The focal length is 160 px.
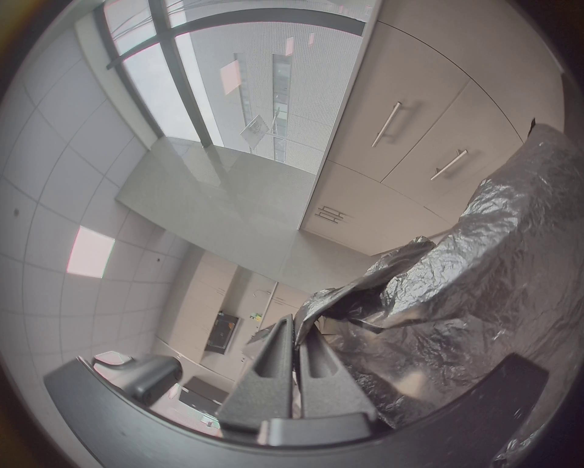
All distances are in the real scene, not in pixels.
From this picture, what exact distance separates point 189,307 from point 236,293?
0.845 meters

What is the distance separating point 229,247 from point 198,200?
49.9 centimetres

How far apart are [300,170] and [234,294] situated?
2196 mm

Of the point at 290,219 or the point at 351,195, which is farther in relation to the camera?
the point at 290,219

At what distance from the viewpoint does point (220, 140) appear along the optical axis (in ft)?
4.335

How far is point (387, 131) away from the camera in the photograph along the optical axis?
0.336m

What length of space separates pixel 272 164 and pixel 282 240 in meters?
0.722

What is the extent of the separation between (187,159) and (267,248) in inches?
47.84

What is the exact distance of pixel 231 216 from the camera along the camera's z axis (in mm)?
1185

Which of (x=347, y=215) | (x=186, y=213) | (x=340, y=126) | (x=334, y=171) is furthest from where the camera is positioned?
(x=186, y=213)

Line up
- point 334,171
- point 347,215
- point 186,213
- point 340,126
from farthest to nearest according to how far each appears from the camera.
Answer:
point 186,213
point 347,215
point 334,171
point 340,126

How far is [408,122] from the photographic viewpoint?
0.284 meters

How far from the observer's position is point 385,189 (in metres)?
0.545

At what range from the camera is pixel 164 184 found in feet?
3.846

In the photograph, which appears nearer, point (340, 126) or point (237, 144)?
point (340, 126)

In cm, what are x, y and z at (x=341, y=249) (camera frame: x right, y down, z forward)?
(40.6, 12.1, 126.1)

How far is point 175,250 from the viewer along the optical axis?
85.19 inches

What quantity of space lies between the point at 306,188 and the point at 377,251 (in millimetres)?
798

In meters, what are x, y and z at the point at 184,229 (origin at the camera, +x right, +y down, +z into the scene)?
(-0.855, -0.041, 1.094)

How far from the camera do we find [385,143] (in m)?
0.371

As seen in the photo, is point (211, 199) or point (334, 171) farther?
point (211, 199)

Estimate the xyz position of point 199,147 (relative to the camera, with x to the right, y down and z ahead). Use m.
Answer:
(-0.945, -0.885, 1.339)

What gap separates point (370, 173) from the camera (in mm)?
504
